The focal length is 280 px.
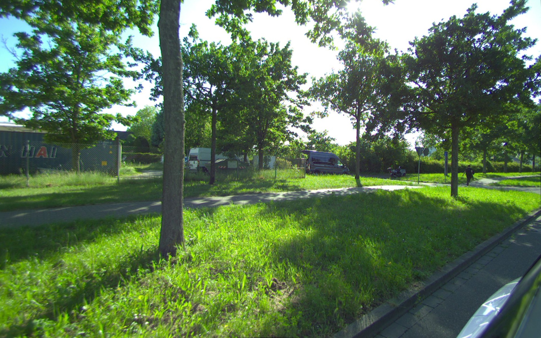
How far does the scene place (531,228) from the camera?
6818mm

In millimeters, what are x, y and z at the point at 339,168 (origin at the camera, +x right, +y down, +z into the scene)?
(7501, 265, 29094)

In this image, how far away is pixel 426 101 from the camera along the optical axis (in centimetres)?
1159

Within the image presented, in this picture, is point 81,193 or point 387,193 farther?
point 387,193

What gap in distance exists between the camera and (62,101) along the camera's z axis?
427 inches

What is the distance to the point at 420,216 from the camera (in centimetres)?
735

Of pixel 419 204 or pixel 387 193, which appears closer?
pixel 419 204

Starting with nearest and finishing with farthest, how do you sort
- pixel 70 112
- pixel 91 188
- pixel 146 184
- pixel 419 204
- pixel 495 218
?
pixel 495 218, pixel 419 204, pixel 91 188, pixel 146 184, pixel 70 112

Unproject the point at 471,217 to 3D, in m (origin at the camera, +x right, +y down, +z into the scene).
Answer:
(5.12, 1.23, 6.99)

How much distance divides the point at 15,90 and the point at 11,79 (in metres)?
3.29

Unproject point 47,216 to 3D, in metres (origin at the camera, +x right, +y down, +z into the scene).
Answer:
(-4.67, 1.04, 5.96)

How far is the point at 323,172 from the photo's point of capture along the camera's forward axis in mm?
23657

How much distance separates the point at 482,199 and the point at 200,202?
10.1 m

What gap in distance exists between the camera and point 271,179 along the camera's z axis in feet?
56.6

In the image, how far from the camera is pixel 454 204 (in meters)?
9.61

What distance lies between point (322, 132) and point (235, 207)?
42.5m

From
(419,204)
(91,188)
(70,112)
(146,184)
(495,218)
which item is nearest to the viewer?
(495,218)

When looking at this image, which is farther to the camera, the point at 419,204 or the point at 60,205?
the point at 419,204

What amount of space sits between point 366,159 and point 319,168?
17917mm

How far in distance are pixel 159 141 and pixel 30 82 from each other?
5300 centimetres

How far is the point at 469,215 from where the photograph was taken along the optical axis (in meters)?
7.33

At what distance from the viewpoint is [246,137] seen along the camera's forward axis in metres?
21.4

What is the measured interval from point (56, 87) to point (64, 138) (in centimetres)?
327
